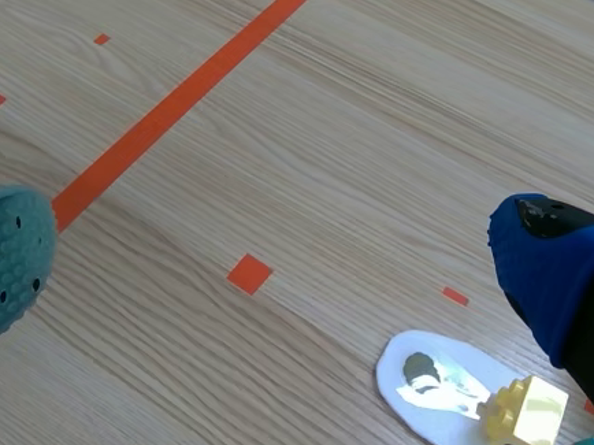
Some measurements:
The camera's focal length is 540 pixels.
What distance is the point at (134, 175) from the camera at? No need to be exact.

34 cm.

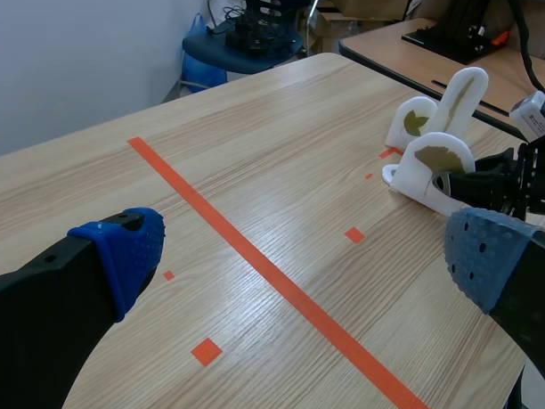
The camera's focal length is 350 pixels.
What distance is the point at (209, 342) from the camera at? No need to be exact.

31 cm.

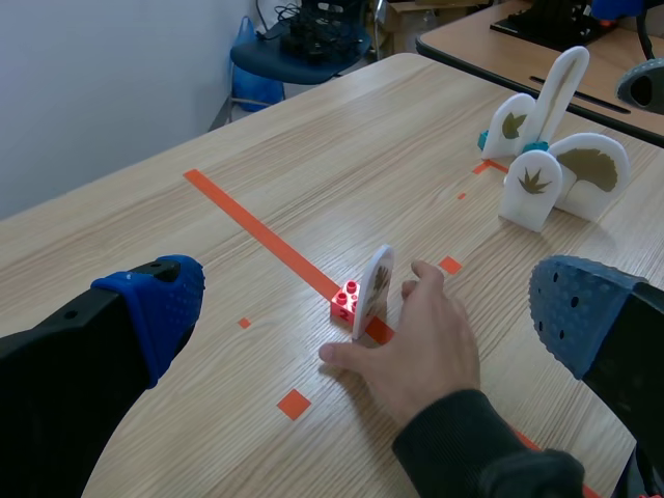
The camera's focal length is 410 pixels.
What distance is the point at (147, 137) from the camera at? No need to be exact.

132 cm.

